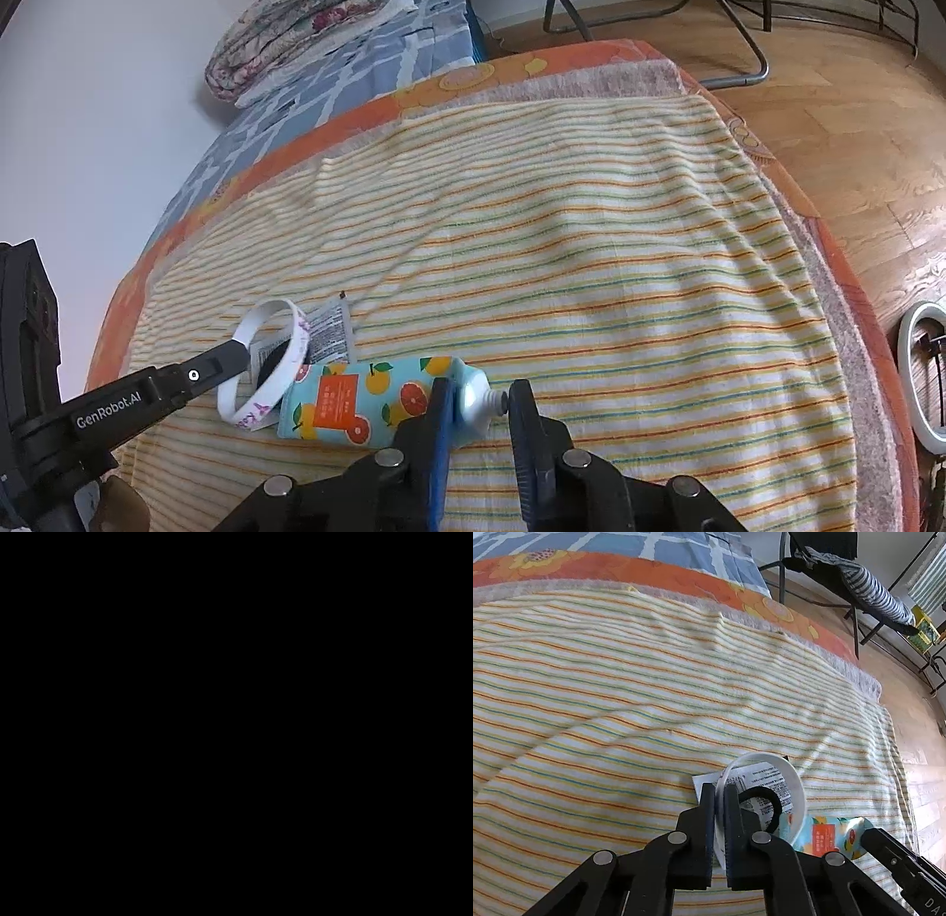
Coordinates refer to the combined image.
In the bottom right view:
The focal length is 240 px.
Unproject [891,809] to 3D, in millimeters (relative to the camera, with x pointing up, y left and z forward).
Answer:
(-98, -209, 202)

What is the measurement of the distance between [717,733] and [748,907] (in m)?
0.12

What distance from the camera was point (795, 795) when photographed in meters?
0.15

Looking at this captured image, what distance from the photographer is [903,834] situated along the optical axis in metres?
0.19

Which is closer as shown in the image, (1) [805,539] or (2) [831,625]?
(1) [805,539]

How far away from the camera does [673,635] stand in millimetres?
197

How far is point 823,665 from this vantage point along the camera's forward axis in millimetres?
270

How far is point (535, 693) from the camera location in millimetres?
126

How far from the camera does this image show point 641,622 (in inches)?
7.47

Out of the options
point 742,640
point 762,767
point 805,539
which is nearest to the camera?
point 762,767

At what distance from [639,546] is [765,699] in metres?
0.42

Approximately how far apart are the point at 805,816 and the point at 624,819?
112 millimetres

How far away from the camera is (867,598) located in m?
0.59

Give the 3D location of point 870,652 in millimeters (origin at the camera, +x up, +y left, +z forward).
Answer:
(500, -1101, 1310)

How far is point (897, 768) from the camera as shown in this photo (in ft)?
0.82

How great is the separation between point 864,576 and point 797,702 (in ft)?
2.25

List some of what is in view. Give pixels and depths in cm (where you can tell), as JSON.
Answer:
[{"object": "white ring-shaped band", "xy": [788, 775]}, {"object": "printed paper sachet", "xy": [764, 782], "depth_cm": 15.6}, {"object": "rack", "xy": [930, 542]}, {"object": "orange floral sheet", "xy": [601, 564], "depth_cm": 24.9}]

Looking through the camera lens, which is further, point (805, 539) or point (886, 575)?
point (886, 575)
